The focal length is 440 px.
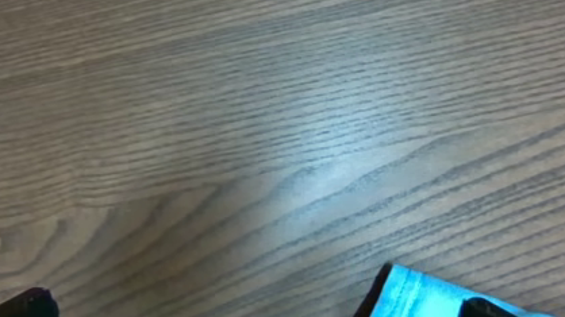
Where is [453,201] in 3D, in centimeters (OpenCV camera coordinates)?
(9.7, 2.5, 25.6)

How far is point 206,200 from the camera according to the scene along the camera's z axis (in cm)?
25.1

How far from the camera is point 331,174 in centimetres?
25.5

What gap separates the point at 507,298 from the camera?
0.25 m

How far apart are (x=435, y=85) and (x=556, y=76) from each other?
71mm

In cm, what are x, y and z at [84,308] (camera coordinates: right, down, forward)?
(-11.3, 8.6, 24.4)

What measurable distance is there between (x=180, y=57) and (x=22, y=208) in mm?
128

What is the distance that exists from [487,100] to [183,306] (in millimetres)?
212

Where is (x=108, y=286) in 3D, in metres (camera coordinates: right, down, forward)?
(-0.099, 0.073, 0.245)

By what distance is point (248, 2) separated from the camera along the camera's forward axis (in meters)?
0.26

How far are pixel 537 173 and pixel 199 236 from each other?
0.20 metres

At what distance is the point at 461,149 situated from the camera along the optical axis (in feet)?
0.85

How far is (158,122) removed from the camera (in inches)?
10.01

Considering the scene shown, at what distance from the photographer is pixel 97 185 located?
9.83 inches

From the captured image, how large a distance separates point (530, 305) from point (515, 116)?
4.24 inches

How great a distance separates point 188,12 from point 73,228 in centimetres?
14.4

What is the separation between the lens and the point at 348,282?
250mm

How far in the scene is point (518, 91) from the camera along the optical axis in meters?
0.26
